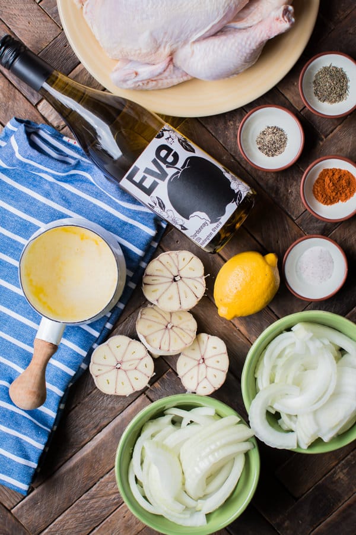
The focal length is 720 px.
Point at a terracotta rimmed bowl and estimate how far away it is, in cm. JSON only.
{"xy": [258, 126], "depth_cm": 74.5}
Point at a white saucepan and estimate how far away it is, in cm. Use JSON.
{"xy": [64, 290], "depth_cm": 72.7}
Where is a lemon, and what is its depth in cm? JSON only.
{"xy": [246, 284], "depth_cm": 70.7}
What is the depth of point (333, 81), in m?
0.726
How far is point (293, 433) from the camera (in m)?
0.690
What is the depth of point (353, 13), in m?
0.739
